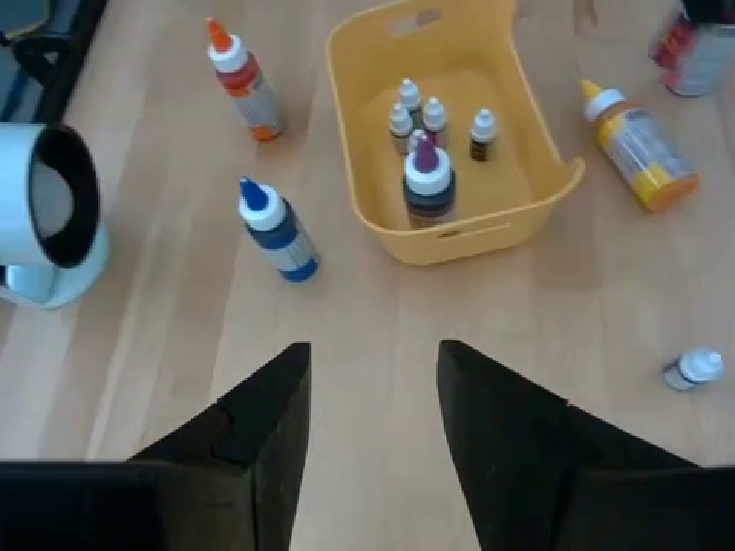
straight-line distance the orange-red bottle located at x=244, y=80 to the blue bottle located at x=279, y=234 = 152 mm
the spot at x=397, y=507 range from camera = 320 mm
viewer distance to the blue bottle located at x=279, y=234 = 330 mm
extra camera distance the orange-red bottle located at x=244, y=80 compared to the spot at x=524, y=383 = 310 mm
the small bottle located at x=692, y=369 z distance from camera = 296 mm
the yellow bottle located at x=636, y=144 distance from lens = 362 mm
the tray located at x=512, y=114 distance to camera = 404 mm
